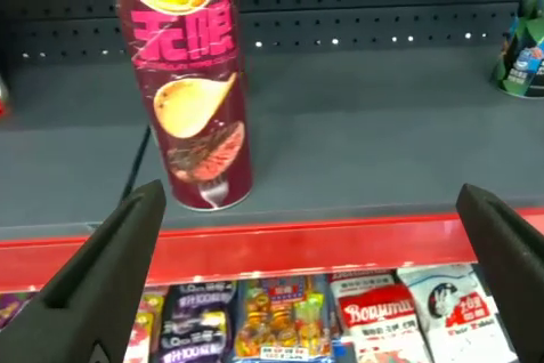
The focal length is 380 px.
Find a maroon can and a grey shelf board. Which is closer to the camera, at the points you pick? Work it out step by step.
Maroon can: at (180, 35), depth ≈ 19.2 cm
Grey shelf board: at (31, 172), depth ≈ 31.4 cm
Comparison: 19.2 < 31.4
Closer to the camera: maroon can
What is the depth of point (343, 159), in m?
0.322
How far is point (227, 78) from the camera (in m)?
0.217
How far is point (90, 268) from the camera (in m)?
0.089
